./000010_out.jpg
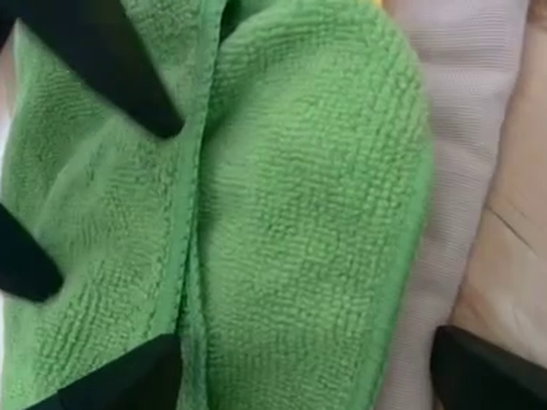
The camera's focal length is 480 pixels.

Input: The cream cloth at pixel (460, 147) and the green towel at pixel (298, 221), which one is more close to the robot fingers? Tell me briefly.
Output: Closest is the green towel.
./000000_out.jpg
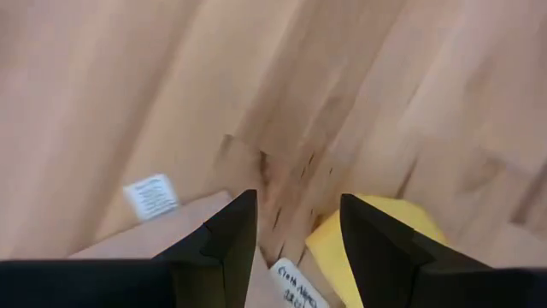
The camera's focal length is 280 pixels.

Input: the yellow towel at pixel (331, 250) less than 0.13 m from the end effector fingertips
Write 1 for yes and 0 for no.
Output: 1
